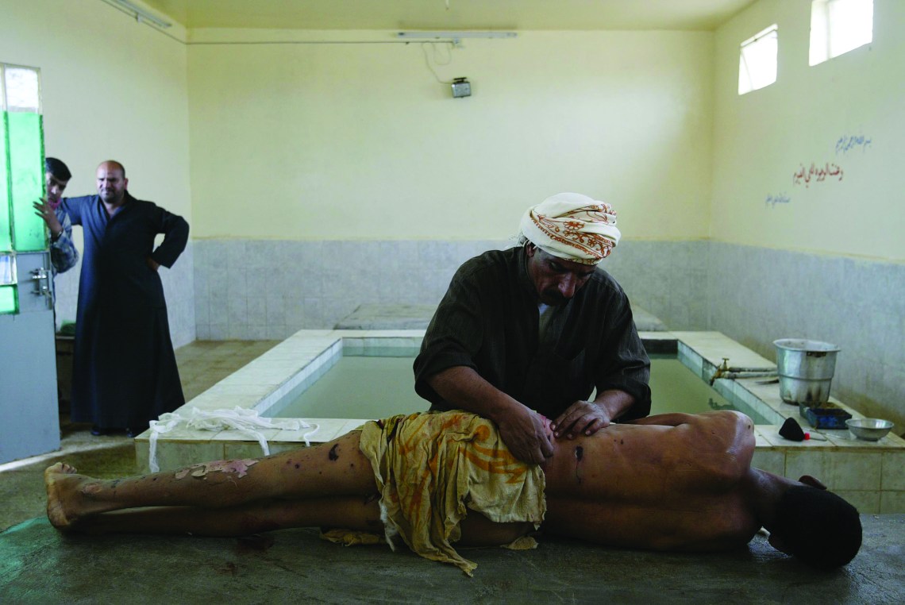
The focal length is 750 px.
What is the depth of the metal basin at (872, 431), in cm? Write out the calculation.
Edges: (845, 421), (893, 426)
Physical span: about 18.6 cm
Span in the image = sqrt((893 - 845)^2 + (426 - 421)^2) = 48 px
Distance = focal length * physical span / span in the image = 750 * 18.6 / 48 = 290.6 cm
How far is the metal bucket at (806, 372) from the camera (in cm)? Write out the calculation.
Edges: (806, 339), (806, 405)
Physical span: about 29.6 cm
Span in the image = 405 - 339 = 66 px
Distance = focal length * physical span / span in the image = 750 * 29.6 / 66 = 336.4 cm
